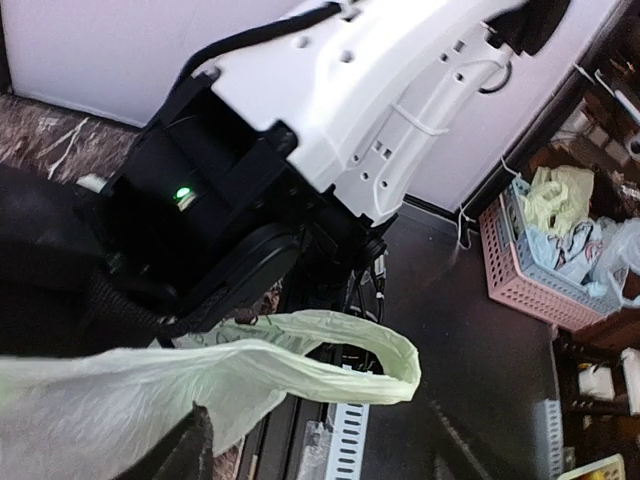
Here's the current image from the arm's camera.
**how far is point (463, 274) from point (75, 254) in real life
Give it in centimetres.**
55.0cm.

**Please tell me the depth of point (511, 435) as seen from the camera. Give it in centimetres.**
37.8cm.

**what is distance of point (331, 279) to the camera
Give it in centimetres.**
41.6cm.

